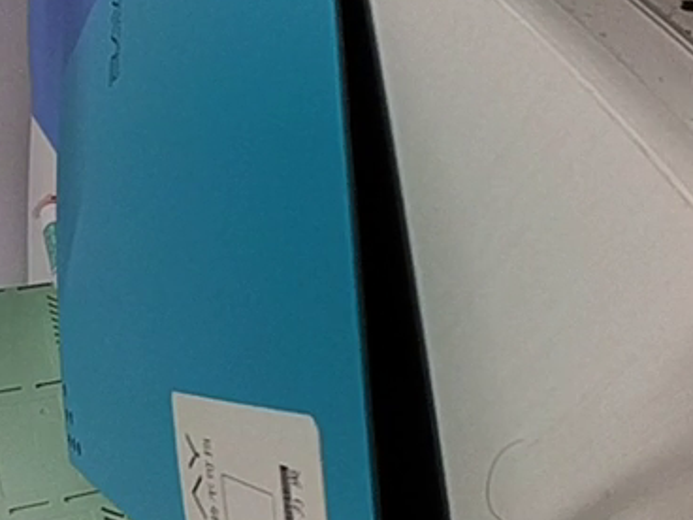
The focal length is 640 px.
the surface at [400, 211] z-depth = 110 mm
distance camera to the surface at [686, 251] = 66 mm
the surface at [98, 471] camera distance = 276 mm
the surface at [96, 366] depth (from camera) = 267 mm
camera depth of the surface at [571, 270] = 80 mm
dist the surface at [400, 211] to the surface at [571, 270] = 37 mm
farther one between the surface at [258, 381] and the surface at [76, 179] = the surface at [76, 179]
